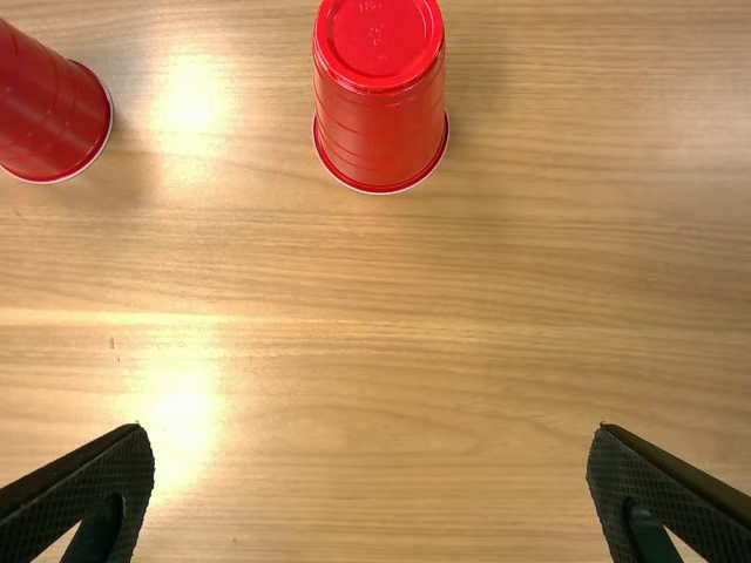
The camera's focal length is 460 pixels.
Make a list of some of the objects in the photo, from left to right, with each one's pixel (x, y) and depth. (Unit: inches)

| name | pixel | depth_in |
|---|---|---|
| red plastic cup | [56, 116] | 11.7 |
| red plastic cup | [380, 123] | 9.5 |

